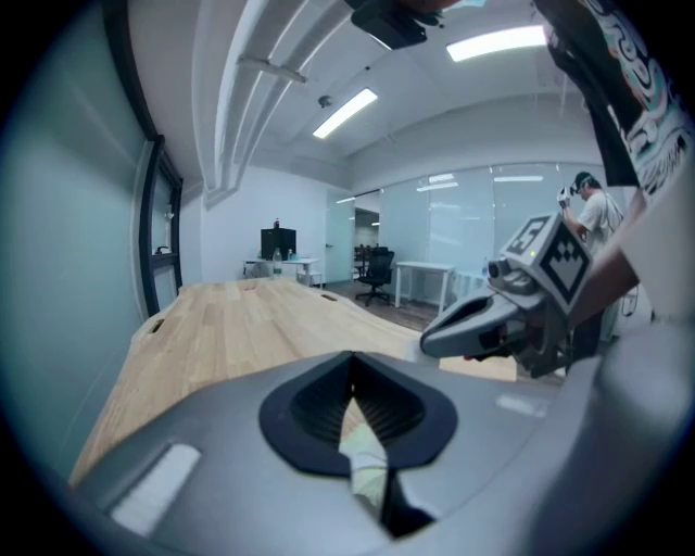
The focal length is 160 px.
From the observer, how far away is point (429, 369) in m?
0.075

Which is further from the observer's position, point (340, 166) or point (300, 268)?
point (340, 166)

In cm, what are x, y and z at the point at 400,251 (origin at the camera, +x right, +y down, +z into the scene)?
(107.2, -45.5, 345.4)

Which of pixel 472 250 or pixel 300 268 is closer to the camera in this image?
pixel 472 250

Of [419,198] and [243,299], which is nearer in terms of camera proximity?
[243,299]

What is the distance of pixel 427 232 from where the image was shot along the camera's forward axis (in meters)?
2.960

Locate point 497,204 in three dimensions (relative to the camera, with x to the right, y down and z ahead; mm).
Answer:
(2333, -1074, 1975)

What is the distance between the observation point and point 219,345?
1.051 ft

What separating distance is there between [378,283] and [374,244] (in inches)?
79.02

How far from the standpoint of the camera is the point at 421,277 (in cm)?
307.8

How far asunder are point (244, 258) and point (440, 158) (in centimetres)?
413.4

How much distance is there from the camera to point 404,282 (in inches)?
130.44

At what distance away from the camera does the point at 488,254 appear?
7.173 ft

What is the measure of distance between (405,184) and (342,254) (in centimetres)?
228.7

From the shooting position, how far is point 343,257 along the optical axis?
14.262 feet

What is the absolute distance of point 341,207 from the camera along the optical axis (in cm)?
414.7

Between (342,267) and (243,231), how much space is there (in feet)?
8.202
